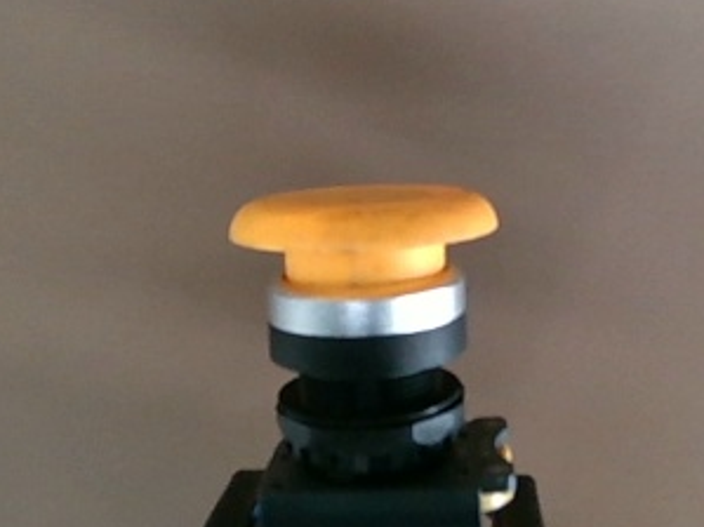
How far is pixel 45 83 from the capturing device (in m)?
0.31

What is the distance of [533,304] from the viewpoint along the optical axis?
0.33 meters

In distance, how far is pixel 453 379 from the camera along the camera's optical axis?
14.3 cm

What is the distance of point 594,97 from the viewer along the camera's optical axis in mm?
299

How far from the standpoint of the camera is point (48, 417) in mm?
361

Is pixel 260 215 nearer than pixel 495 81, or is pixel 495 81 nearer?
pixel 260 215

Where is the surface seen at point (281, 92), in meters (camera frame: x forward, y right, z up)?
(0.307, -0.023, 0.057)

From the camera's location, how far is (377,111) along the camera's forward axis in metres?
0.31

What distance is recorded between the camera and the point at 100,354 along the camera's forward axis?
1.145ft

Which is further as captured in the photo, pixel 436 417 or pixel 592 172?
pixel 592 172

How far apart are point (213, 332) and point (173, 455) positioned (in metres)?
0.06

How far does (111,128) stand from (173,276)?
0.06 meters

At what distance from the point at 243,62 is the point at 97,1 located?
5.0 cm

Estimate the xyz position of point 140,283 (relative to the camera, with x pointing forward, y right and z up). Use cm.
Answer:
(33.7, -7.5, -0.7)

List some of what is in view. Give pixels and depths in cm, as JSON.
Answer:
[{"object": "button", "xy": [366, 252], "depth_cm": 13.2}]

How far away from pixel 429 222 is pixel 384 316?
15mm

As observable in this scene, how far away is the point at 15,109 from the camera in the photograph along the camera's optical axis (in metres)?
0.32

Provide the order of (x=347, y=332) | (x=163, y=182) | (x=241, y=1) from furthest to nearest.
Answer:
(x=163, y=182) > (x=241, y=1) > (x=347, y=332)
